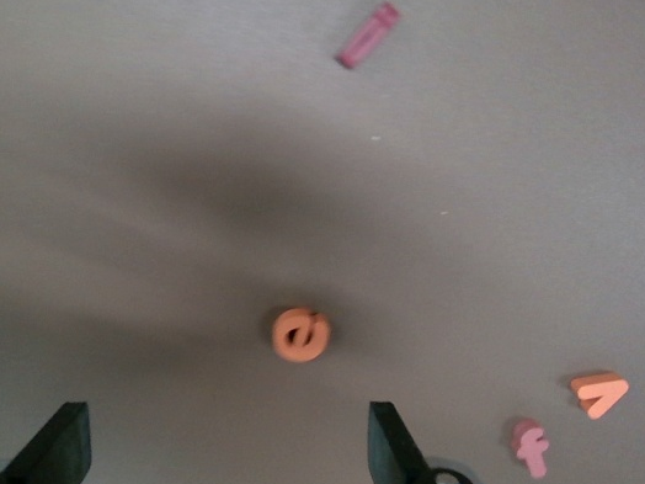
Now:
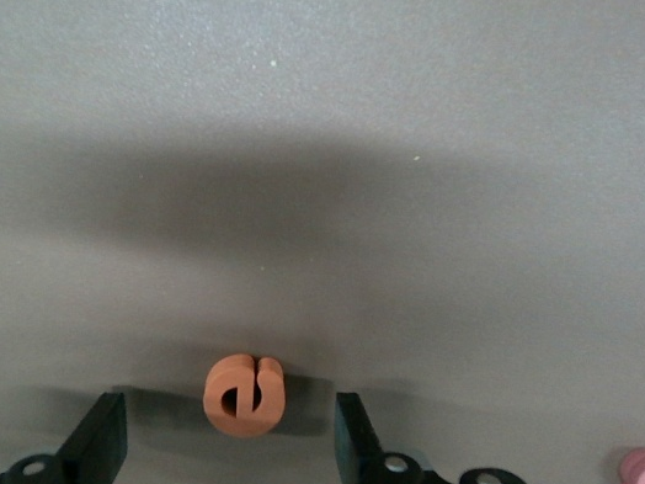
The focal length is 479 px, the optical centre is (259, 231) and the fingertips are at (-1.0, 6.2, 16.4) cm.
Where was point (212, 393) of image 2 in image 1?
[281, 330]
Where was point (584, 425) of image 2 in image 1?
[500, 397]
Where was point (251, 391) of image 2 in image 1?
[307, 331]
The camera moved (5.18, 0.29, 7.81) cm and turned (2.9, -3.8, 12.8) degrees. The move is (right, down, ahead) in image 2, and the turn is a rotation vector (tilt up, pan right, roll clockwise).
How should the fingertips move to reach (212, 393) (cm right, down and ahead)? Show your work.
In image 1: (281, 330)
Lens distortion: small
Without the rotation = (281, 330) rotated by (-2.9, 3.8, -12.8) degrees = (338, 345)
Parallax in x = 338 - 212 = 126 px
Pixels from centre = 338 - 259 = 79 px
Depth = (focal length · move right - pixels from centre · move ahead) / parallax = (479 · 5.18 - 79 · 7.81) / 126 = (2481.22 - 616.99) / 126 = 1864.23 / 126 = 14.8 cm
Right of the camera = (x - centre x) · depth / focal length = (212 - 259) · 14.8 / 479 = -1.5 cm
Down from the camera = (y - centre y) · depth / focal length = (393 - 231) · 14.8 / 479 = 5.0 cm
Offset = (right, down, depth) - fingertips = (-1.5, 5.0, 14.8) - (-1.0, 6.2, 16.4) = (-0.5, -1.2, -1.6) cm
If I closed now, would that point be between the fingertips? maybe
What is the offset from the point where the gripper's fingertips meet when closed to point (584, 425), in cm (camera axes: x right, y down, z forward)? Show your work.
In image 1: (500, 397)
Lens distortion: small
Without the rotation = (500, 397) rotated by (-2.9, 3.8, -12.8) degrees = (581, 367)
Parallax in y = 367 - 425 = -58 px
Pixels from centre = 367 - 231 = 136 px
Depth = (focal length · move down - pixels from centre · move ahead) / parallax = (479 · 0.29 - 136 · 7.81) / (-58) = (138.91 - 1062.16) / (-58) = -923.25 / (-58) = 15.9 cm
Right of the camera = (x - centre x) · depth / focal length = (584 - 259) · 15.9 / 479 = 10.8 cm
Down from the camera = (y - centre y) · depth / focal length = (425 - 231) · 15.9 / 479 = 6.4 cm
Offset = (right, down, depth) - fingertips = (10.8, 6.4, 15.9) - (-1.0, 6.2, 16.4) = (11.8, 0.2, -0.5) cm
If I closed now, would that point be between the fingertips? no
